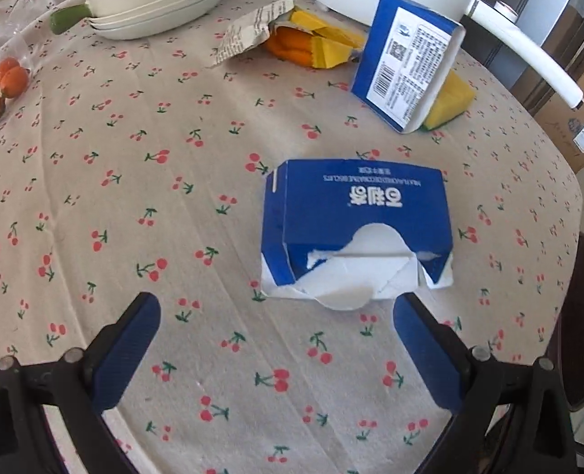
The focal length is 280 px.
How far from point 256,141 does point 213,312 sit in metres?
0.112

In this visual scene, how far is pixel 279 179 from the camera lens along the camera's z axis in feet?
0.480

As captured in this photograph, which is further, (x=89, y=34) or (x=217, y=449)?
(x=89, y=34)

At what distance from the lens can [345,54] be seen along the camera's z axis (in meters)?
0.144

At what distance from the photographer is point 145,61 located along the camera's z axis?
0.633 ft

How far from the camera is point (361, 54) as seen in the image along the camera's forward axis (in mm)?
167

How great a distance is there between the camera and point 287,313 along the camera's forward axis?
0.461 feet

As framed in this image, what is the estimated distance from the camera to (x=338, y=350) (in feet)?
0.448

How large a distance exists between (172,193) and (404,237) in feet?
0.431

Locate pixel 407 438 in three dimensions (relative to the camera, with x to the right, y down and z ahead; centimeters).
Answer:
(6.8, 11.8, 12.0)

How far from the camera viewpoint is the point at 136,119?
0.554 ft

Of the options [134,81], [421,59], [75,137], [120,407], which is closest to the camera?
[120,407]

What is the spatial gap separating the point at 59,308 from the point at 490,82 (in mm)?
529

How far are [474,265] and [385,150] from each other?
0.100m

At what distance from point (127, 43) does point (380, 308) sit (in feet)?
1.085

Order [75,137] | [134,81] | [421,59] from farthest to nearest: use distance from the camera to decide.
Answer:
1. [134,81]
2. [75,137]
3. [421,59]

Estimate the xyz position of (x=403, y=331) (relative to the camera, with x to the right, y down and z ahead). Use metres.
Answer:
(0.044, 0.038, 0.100)

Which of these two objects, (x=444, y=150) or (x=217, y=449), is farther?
(x=444, y=150)

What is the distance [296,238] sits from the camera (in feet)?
0.426

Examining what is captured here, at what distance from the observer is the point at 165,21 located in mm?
189

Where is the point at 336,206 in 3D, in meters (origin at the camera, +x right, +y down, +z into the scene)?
(0.022, -0.015, 0.134)

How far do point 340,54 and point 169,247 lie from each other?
15.3 centimetres

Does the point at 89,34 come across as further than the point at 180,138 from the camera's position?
Yes
